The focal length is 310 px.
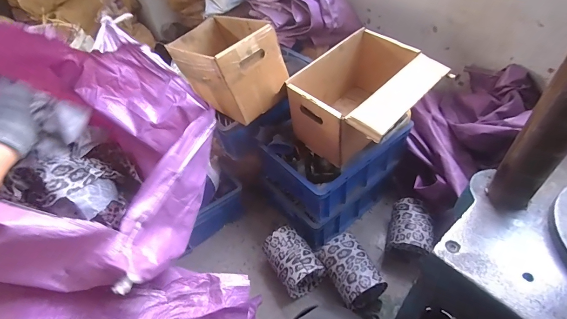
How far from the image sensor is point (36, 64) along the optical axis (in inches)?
22.47

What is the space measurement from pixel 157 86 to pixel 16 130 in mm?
264

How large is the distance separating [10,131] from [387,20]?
1.210 meters

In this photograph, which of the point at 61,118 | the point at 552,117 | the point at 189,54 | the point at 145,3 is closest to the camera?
the point at 552,117

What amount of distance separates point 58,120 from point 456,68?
1160mm

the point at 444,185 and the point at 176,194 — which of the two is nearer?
the point at 176,194

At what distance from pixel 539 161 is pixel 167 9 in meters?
1.730

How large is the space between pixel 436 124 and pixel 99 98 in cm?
90.2

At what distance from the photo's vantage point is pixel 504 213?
527 mm

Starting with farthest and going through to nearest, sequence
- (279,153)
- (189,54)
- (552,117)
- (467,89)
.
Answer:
1. (467,89)
2. (279,153)
3. (189,54)
4. (552,117)

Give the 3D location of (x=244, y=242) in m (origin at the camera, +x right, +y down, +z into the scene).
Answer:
(-0.129, 0.277, 1.035)

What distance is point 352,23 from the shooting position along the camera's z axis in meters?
1.171

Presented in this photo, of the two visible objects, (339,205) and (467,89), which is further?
(467,89)

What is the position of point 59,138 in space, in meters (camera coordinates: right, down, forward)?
(-0.412, -0.038, 0.573)

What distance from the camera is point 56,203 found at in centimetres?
63.5

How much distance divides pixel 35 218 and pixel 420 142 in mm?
937

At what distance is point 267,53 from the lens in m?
0.804

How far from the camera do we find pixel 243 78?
801 mm

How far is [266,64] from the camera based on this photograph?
2.663ft

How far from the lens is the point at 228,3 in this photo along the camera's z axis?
1280mm

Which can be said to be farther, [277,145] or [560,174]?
[277,145]

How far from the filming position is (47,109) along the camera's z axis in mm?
549

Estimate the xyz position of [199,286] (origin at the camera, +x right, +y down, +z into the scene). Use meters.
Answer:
(-0.157, 0.240, 0.585)
